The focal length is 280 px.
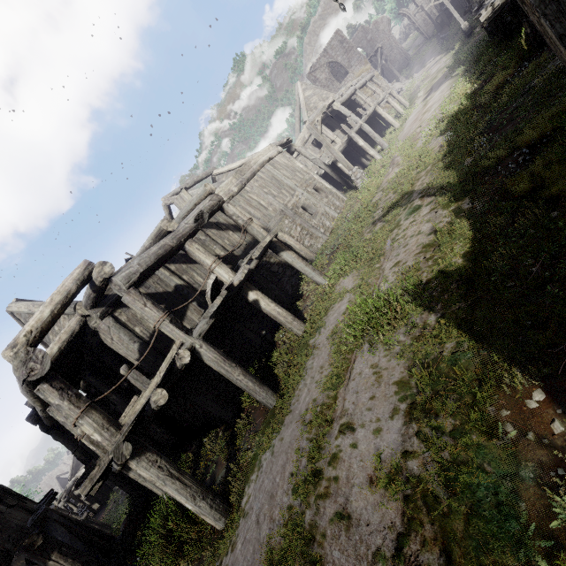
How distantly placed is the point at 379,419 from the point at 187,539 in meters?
5.22

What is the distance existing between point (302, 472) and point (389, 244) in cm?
570

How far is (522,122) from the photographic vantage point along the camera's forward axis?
21.0 feet

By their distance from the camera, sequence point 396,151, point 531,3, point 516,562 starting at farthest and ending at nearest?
1. point 396,151
2. point 531,3
3. point 516,562

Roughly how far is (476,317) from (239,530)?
16.2 ft

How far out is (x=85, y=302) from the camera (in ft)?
25.4

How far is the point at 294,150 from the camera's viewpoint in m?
19.2

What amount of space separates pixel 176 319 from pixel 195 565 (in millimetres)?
4791

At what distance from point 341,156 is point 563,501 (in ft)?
55.7

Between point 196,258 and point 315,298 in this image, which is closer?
point 196,258

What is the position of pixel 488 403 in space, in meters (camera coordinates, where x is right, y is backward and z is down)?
(2.16, -2.97, 1.27)

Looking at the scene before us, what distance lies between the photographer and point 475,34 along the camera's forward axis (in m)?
24.4

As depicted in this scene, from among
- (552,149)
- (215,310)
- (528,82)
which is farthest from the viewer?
(528,82)

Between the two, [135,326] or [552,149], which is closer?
[552,149]

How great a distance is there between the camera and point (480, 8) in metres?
13.3

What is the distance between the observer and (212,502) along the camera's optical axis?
5.48m

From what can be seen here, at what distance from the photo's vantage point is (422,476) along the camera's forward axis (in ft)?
9.50

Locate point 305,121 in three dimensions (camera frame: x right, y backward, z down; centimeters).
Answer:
(180, -2255, -1286)

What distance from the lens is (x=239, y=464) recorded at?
6508 mm

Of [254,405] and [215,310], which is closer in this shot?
[215,310]

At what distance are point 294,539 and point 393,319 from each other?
3.31m

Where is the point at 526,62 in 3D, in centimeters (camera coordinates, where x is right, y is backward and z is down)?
(793, -921, -718)

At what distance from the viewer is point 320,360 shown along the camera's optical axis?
6.24m
